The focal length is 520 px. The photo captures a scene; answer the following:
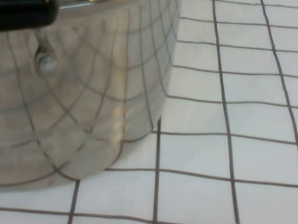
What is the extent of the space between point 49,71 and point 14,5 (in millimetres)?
75

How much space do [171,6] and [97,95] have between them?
0.199 feet

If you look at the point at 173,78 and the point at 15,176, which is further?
the point at 173,78

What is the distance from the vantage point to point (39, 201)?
0.984 ft

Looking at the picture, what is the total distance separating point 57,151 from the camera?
28.7 centimetres

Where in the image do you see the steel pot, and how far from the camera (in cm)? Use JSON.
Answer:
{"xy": [21, 81], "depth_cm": 24.1}

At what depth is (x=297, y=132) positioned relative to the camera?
36.5 cm

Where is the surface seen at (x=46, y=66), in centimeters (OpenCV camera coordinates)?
(-4.7, -2.1, 23.9)

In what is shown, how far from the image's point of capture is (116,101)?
0.287 m

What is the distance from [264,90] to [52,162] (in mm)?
183

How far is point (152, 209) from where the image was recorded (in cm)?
30.2

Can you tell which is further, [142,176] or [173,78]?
[173,78]

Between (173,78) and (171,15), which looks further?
(173,78)

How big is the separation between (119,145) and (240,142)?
3.42 inches

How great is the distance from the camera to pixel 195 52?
0.432 m

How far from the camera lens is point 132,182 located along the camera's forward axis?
31.6cm

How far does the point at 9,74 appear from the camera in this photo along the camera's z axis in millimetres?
236

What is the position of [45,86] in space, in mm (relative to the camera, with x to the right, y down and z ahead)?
(-49, -12, 248)
